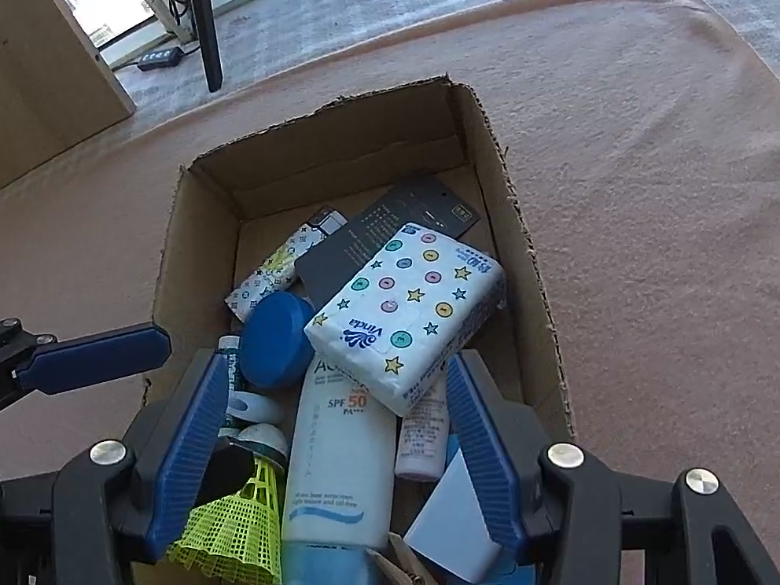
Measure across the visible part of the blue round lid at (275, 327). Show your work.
Actual span ≈ 5.0 cm
Endpoints: (274, 389), (277, 290)
Span in the image = √((277 - 274)² + (389 - 290)²) = 99 px
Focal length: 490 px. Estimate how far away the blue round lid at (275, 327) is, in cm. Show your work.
Distance from the camera = focal length · actual span / span in the image = 490 · 5.0 / 99 = 24.7 cm
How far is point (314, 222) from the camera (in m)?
0.273
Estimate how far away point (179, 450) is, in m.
0.079
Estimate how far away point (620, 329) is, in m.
0.196
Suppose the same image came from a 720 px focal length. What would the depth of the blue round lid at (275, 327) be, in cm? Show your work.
Distance from the camera = focal length · actual span / span in the image = 720 · 5.0 / 99 = 36.4 cm
